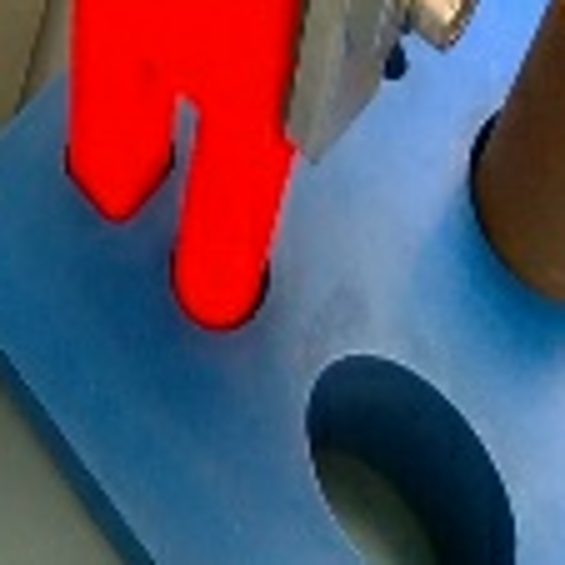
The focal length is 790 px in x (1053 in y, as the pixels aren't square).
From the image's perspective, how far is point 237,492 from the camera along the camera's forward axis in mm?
163

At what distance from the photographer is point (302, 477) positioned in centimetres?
16.6

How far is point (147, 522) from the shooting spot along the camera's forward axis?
0.523 feet

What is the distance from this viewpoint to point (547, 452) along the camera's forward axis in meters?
0.17

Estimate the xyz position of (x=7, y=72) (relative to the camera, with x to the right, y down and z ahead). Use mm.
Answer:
(-86, -49, 234)

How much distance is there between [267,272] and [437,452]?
0.05 meters

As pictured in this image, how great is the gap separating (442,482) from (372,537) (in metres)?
0.03

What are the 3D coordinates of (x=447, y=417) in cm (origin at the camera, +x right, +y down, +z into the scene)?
(3.4, 2.1, 17.9)

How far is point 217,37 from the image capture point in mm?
132

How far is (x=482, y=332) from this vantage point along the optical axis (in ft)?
0.59

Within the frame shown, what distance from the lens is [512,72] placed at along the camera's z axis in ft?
0.67

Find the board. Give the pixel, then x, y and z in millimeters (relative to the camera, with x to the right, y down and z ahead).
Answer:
[157,462], at (-26, 27, 163)

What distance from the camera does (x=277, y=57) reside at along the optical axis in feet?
0.42

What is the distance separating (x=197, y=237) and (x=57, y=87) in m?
0.06

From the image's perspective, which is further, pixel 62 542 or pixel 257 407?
pixel 62 542

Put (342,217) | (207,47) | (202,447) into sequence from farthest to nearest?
(342,217), (202,447), (207,47)

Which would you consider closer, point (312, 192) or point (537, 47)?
point (537, 47)

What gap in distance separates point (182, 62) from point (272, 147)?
2.0 cm
